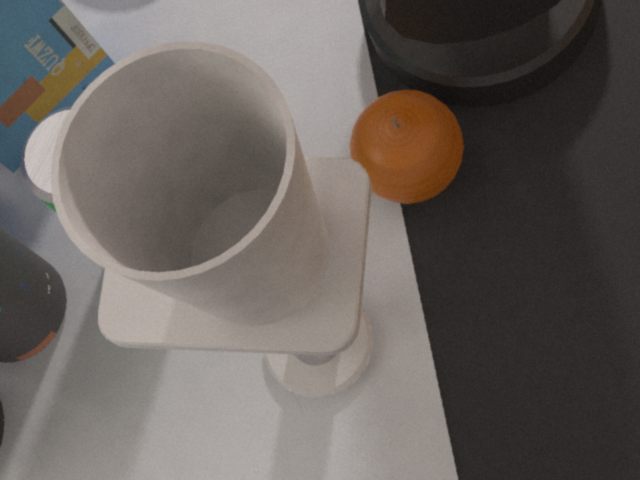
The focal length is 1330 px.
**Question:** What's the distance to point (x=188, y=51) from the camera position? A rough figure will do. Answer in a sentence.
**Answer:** I'd estimate 19 inches.

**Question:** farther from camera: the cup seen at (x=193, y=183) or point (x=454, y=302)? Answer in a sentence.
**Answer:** The farther one is point (x=454, y=302).

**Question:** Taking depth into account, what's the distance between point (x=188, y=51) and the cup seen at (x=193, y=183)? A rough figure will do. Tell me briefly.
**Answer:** Straight line: 4 inches.

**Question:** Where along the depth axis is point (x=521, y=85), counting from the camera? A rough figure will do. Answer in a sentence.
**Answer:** It's 29 inches away.

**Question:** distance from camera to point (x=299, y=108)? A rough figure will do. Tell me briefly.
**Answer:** About 31 inches from the camera.

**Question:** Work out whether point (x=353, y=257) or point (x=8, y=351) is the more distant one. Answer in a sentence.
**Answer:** Point (x=8, y=351) is further.

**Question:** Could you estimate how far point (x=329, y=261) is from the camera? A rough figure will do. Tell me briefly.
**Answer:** Maybe 22 inches.

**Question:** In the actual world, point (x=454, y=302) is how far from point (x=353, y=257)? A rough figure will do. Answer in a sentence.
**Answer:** They're about 7 inches apart.

